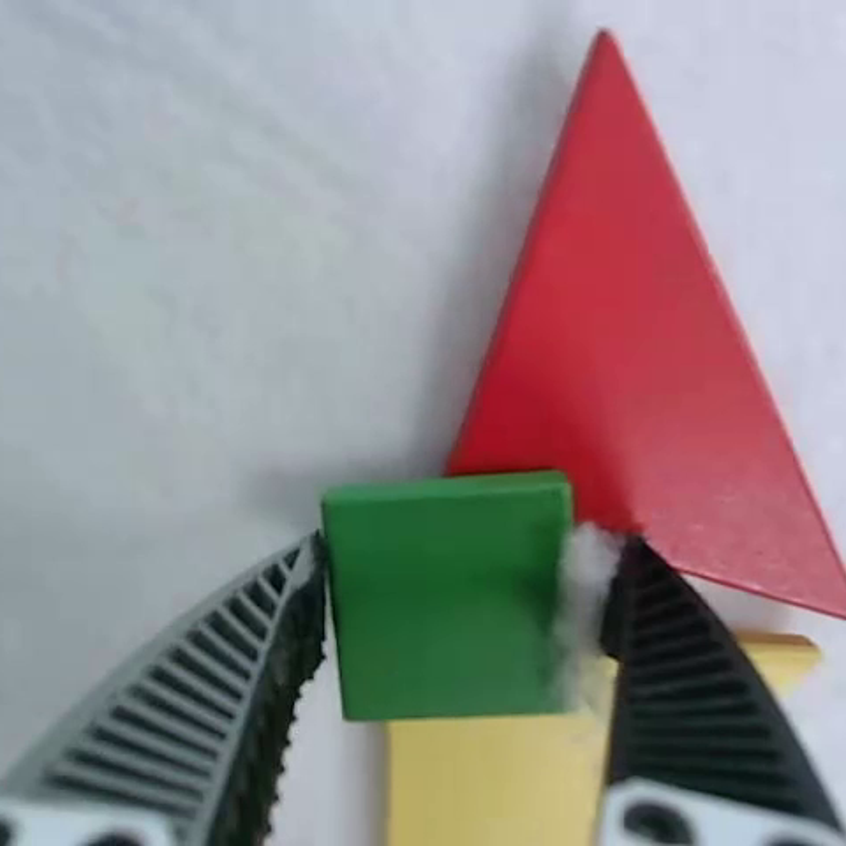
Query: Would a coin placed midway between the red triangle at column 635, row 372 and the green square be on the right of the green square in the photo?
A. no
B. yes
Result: B.
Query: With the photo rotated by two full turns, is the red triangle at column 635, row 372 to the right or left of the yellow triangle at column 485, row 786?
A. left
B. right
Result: B.
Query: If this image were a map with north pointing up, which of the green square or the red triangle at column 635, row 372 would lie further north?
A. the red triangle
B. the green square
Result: A.
